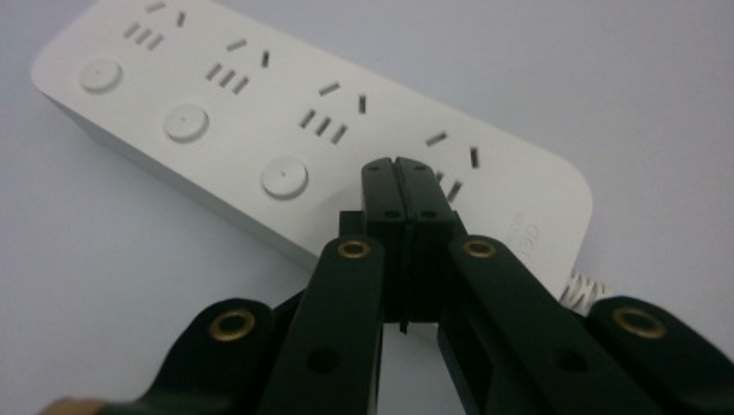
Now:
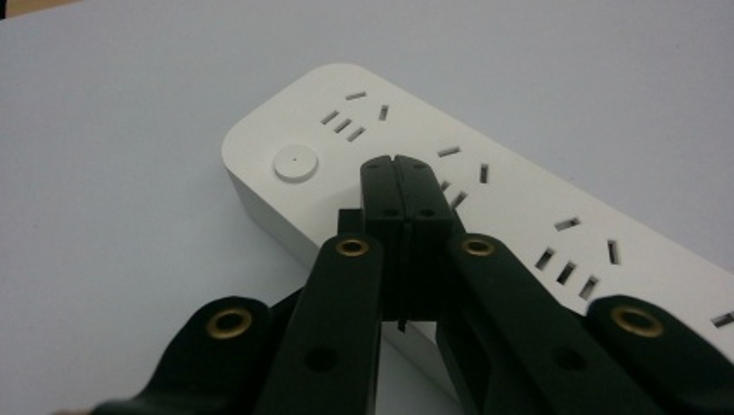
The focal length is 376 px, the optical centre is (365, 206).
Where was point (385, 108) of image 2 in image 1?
[183, 13]
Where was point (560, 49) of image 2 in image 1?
out of view
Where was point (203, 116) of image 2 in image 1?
[37, 53]
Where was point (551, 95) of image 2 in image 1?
out of view
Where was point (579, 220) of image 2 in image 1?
[339, 85]
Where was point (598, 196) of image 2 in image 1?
[400, 71]
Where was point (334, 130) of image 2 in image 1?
[137, 42]
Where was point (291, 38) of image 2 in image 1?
out of view
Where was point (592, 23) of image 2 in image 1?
out of view
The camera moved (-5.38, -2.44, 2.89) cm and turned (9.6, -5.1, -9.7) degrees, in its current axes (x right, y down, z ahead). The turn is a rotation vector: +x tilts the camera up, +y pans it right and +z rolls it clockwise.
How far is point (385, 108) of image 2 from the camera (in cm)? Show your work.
Match in image 1: (183, 13)
Lens distortion: small
With the camera's turn undone = (183, 13) rotated by (-9.6, 5.1, 9.7) degrees = (260, 70)
Disparity in x = 260 - 385 = -125 px
Pixels from centre = 260 - 365 = -105 px
Depth = (focal length * move right - pixels from centre * move ahead) / disparity = (376 * (-5.38) - (-105) * 2.89) / (-125) = (-2022.88 - (-303.45)) / (-125) = -1719.43 / (-125) = 13.8 cm
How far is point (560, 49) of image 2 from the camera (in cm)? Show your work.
Match in image 1: out of view, so can't triangulate
Depth by eye ≈ 20.0 cm
